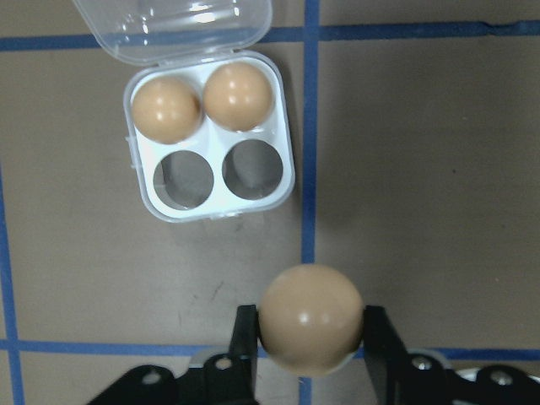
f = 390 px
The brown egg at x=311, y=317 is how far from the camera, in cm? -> 13.1 centimeters
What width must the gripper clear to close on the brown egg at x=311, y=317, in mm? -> 37 millimeters
